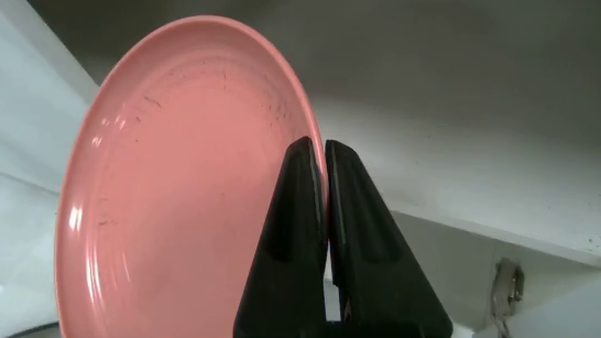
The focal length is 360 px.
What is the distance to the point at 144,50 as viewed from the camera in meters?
0.162

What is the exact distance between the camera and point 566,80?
322mm

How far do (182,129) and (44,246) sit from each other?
2.652ft

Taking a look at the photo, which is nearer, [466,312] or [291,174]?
[291,174]

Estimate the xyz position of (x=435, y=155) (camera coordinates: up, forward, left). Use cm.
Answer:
(1.0, 28.6, -10.6)

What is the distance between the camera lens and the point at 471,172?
0.277 metres

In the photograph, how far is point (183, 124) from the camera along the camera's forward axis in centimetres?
16.5

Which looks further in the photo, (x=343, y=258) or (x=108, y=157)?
(x=108, y=157)

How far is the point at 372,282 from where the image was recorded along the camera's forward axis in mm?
76

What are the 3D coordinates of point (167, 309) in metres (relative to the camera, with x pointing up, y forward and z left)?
(-0.062, 0.157, 0.058)

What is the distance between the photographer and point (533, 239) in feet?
0.812

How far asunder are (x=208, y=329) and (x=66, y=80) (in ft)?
0.680

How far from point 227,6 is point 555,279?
43.3 centimetres

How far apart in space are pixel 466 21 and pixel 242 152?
336mm

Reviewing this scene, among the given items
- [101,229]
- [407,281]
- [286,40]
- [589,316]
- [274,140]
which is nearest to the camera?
[407,281]

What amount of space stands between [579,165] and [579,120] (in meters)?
0.046

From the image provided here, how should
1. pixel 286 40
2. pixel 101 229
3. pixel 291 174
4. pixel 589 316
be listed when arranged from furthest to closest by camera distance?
pixel 286 40, pixel 589 316, pixel 101 229, pixel 291 174

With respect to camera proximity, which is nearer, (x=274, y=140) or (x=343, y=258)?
(x=343, y=258)

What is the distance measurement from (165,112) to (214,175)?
0.142ft

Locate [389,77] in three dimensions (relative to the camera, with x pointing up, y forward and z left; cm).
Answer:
(8.7, 34.4, -8.4)

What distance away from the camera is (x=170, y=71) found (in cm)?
16.6

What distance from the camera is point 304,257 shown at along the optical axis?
0.081 meters

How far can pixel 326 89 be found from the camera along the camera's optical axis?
13.71 inches
